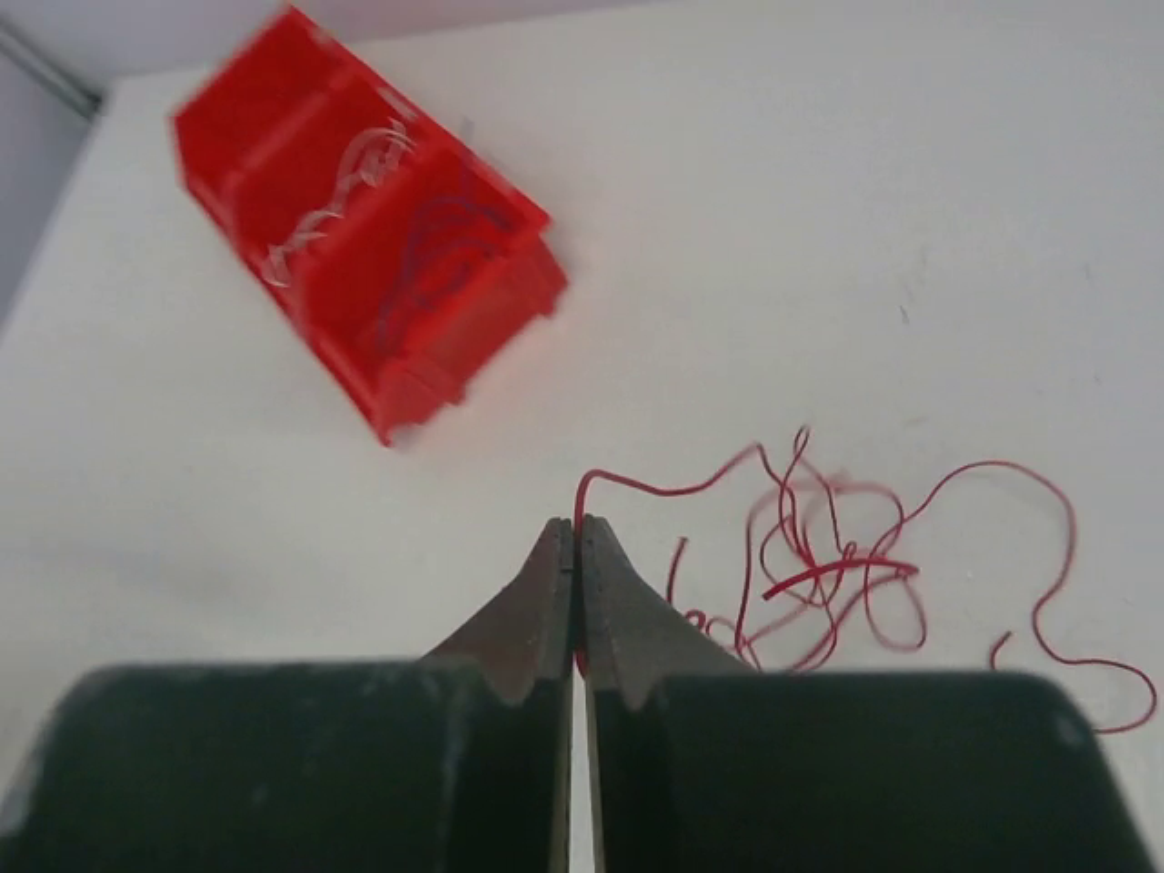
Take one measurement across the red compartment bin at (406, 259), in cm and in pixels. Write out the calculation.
Real size ≈ 17.5 cm
Opposite edges: (274, 299), (447, 132)
Size in the image = √((447 - 274)² + (299 - 132)²) = 240 px
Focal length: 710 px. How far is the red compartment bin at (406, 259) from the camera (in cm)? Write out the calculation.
Distance = focal length × real size / size in the image = 710 × 17.5 / 240 = 51.8 cm
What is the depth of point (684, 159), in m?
0.509
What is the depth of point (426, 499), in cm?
47.8
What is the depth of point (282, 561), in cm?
49.6
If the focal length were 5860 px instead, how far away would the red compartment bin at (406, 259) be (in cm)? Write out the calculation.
Distance = focal length × real size / size in the image = 5860 × 17.5 / 240 = 427.3 cm
